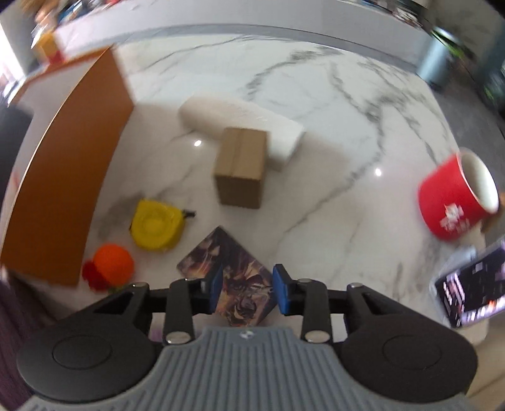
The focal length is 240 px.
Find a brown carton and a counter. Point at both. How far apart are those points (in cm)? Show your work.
Brown carton: at (240, 168), depth ≈ 20.3 cm
Counter: at (331, 126), depth ≈ 30.3 cm
Difference across the image ≈ 14.8 cm
Depth difference = 30.3 - 20.3 = 10.0 cm
Distance = √(difference across the image² + depth difference²) = √(14.8² + 10.0²) = 17.9 cm
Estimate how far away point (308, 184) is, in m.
0.264
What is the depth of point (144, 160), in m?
0.277
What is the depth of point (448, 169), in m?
0.193
